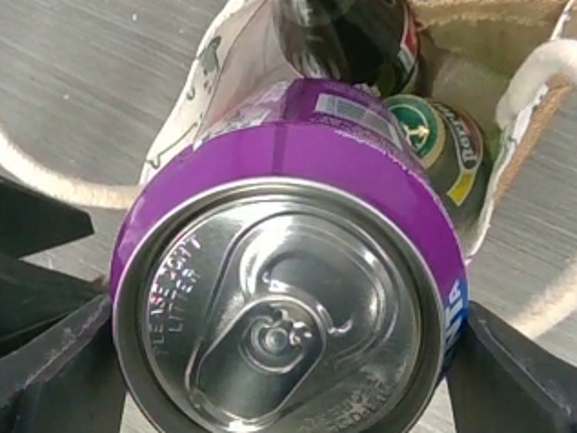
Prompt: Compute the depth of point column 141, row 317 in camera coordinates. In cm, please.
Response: 11.7 centimetres

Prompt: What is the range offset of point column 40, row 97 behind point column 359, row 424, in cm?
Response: 38.4 centimetres

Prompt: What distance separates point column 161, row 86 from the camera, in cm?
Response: 48.3 centimetres

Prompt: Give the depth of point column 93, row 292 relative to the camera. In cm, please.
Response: 29.9 centimetres

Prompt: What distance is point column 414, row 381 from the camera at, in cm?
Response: 11.9 centimetres

